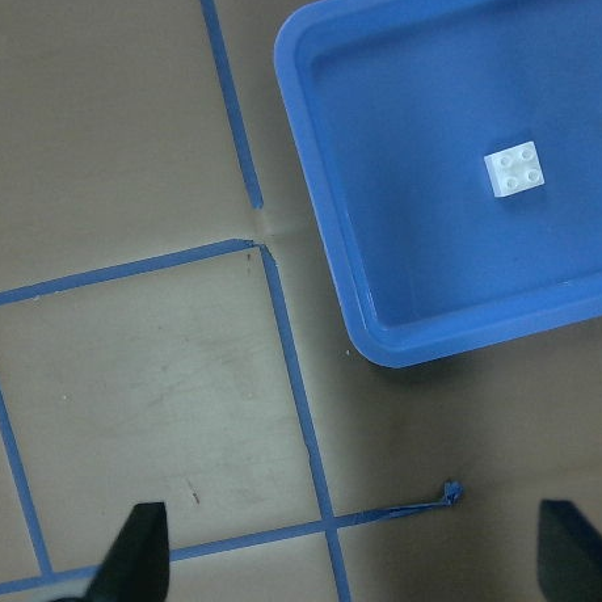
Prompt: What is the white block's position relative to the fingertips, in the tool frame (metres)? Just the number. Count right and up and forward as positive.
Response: [0.135, 0.115, 0.291]

